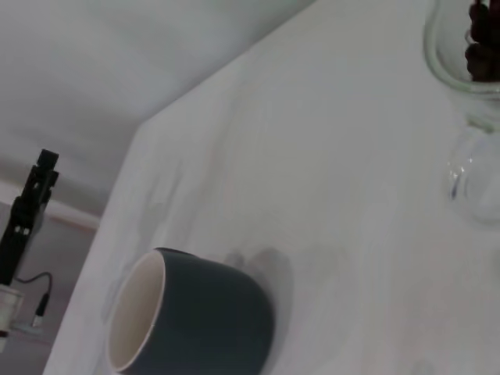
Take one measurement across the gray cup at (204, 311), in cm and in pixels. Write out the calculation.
Physical size ≈ 11.2 cm
Endpoints: (113, 311), (271, 311)
Size in the image = 271 - 113 = 158 px
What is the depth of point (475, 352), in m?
0.210
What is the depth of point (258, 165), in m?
0.436
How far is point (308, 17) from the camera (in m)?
0.472
